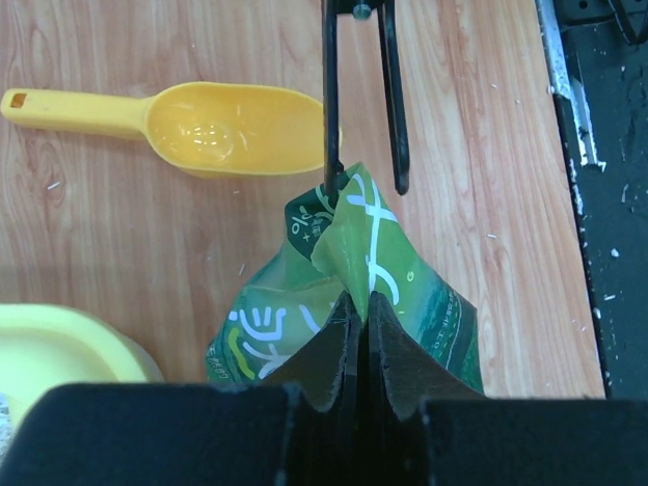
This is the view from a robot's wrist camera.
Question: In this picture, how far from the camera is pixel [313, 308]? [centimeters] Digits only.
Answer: 16.1

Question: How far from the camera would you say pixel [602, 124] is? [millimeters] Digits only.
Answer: 302

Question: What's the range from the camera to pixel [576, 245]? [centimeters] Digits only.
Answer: 29.8

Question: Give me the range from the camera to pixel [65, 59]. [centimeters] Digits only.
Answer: 34.1

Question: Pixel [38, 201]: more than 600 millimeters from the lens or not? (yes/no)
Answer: no

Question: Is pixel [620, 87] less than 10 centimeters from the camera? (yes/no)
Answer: no

